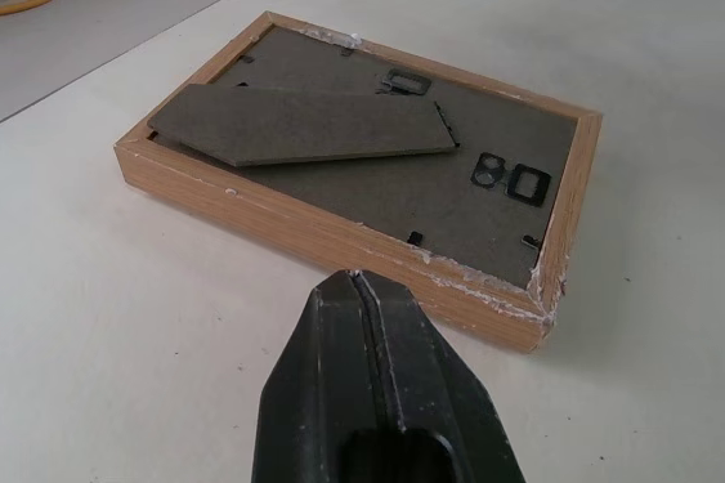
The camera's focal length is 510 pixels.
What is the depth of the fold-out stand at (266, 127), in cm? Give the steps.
True size ~ 11.3 cm
Edge pixels: (148, 123), (448, 134)
Size in pixels = sqrt((448 - 148)**2 + (134 - 123)**2) = 300 px
Depth = focal length * true size / size in pixels = 510 * 11.3 / 300 = 19.2 cm
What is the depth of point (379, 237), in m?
0.166
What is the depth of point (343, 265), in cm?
17.3
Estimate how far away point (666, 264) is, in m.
0.192
